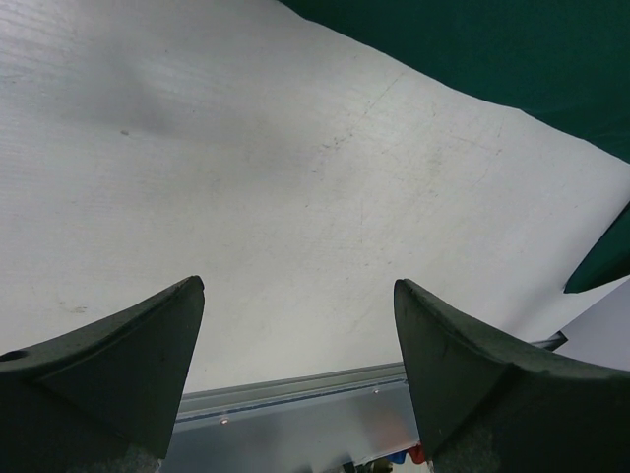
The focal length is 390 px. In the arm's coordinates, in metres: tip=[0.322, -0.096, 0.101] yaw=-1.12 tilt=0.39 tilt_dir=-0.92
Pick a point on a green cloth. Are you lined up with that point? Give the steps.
Green cloth: at (549, 59)
Where the gripper would land: (244, 162)
Gap right in the image ~ 0.157 m
Gap up in the image ~ 0.042 m
Image right, in the arm's axes = (cos(yaw), sin(yaw)) = (cos(-1.12), sin(-1.12)) = (0.436, -0.900)
Image up, in the arm's axes = (-sin(yaw), cos(yaw)) = (0.900, 0.436)
Move = gap right * image right + gap up * image up = 0.157 * (0.436, -0.900) + 0.042 * (0.900, 0.436) = (0.106, -0.123) m
New position = tip + move = (0.322, -0.096) + (0.106, -0.123) = (0.428, -0.219) m
Distance to move = sqrt(0.106**2 + (-0.123)**2) = 0.162 m
Lined up (within 0.02 m)? 0.162 >= 0.02, so no
